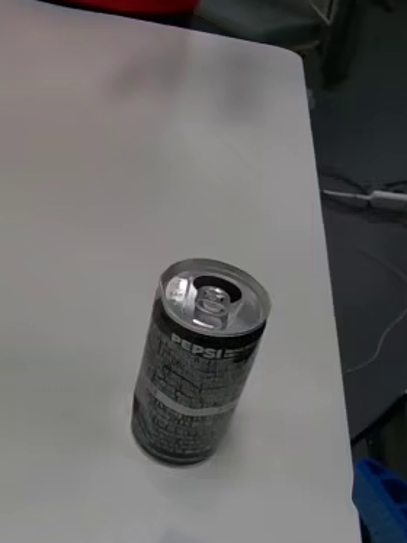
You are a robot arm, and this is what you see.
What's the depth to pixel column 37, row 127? 58.4 centimetres
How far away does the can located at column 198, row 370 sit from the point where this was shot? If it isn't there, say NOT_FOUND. 25.5 centimetres
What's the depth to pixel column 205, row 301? 26.0 centimetres
